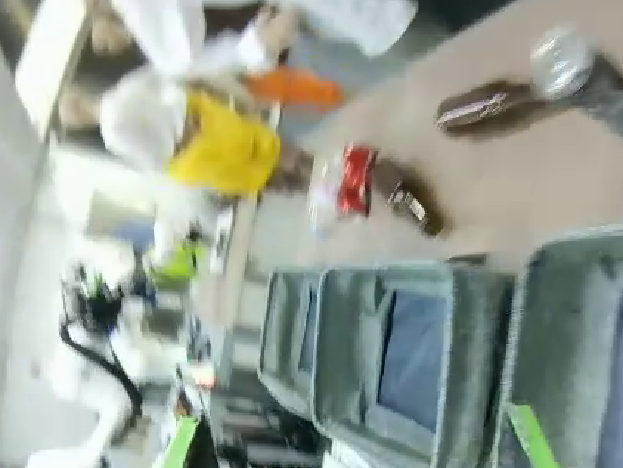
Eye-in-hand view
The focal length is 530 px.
please estimate depth for pixel column 331, row 189
Answer:
Roughly 108.1 cm.
Quick one: pixel column 171, row 67 or pixel column 245, row 350, which is farther out from the camera?
Answer:
Pixel column 245, row 350.
what is distance of pixel column 511, row 198 to the camera
Answer:
Roughly 56.0 cm.
distance camera pixel column 381, row 356
Answer:
Roughly 72.7 cm.
